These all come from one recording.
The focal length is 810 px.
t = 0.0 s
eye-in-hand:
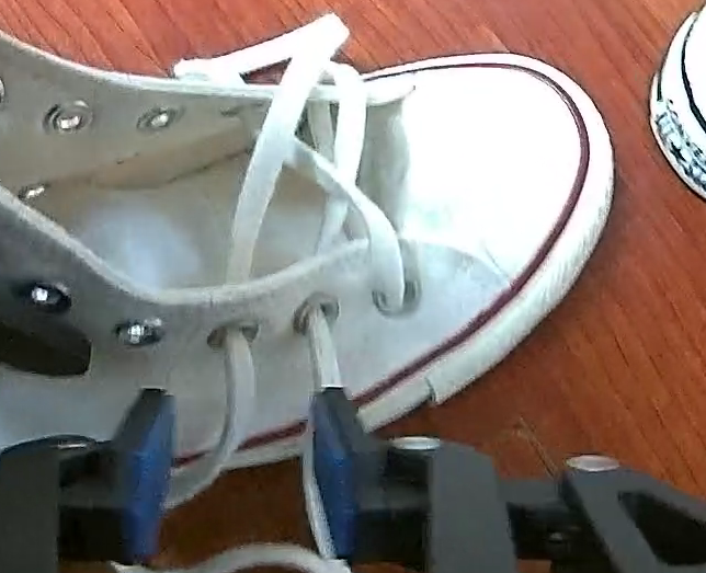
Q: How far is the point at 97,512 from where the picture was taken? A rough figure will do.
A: 86 mm.
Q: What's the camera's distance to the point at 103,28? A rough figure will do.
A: 257 mm.
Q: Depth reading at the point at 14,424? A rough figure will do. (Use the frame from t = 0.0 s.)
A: 165 mm.
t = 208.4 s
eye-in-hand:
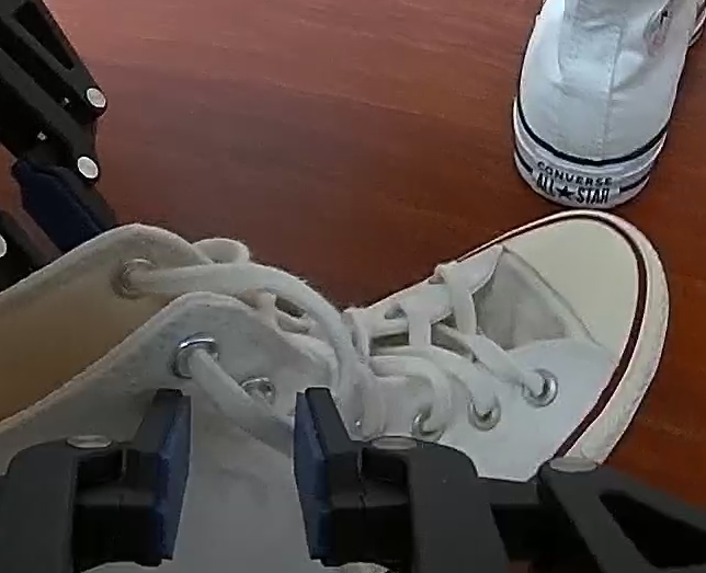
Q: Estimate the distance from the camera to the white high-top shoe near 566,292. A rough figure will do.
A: 278 mm.
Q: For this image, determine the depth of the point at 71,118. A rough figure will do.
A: 212 mm.
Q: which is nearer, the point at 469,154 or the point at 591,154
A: The point at 591,154.
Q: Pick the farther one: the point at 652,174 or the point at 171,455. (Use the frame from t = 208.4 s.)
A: The point at 652,174.
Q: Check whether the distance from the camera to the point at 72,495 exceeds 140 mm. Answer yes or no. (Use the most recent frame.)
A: No.
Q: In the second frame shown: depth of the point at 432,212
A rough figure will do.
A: 363 mm.
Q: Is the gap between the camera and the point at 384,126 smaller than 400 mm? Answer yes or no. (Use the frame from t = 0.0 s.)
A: Yes.
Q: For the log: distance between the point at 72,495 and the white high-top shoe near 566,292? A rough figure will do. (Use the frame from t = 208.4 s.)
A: 221 mm.
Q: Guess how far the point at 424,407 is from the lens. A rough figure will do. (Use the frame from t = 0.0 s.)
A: 228 mm.
